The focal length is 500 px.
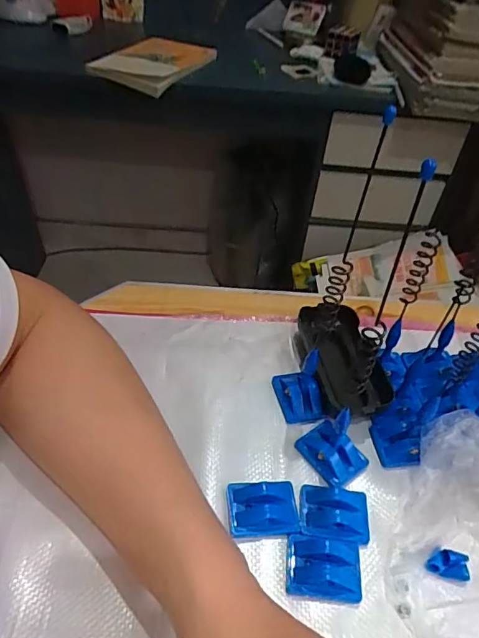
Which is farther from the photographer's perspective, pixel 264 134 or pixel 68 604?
pixel 264 134

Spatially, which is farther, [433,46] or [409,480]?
[433,46]

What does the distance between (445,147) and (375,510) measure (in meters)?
0.979

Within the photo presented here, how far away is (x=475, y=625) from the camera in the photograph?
0.289 metres

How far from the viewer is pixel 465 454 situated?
32.2 cm

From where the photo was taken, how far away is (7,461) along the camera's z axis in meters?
0.335

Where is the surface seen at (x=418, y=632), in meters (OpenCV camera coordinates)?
(0.102, 0.179, 0.284)

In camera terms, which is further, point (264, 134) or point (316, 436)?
point (264, 134)

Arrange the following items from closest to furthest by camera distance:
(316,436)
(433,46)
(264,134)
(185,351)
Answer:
(316,436)
(185,351)
(433,46)
(264,134)

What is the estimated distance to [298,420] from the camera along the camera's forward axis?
378 millimetres

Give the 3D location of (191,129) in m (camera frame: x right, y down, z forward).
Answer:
(-0.107, -0.421, 1.106)

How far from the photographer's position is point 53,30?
124.1 centimetres

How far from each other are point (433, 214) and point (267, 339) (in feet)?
3.206

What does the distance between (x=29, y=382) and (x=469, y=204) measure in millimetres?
1130

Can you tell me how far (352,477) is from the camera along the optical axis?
1.135 ft

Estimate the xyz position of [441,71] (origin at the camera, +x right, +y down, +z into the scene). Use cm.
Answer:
(39.6, -48.5, 97.6)

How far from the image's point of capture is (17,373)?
1.034 ft

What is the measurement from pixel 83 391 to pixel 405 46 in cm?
116.4

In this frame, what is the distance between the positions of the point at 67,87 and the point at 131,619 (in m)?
1.105

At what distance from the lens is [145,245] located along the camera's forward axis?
186.5 centimetres

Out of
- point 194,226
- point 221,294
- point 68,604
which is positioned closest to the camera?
point 68,604

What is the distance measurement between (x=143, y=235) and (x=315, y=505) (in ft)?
5.356

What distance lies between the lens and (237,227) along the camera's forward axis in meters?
1.604
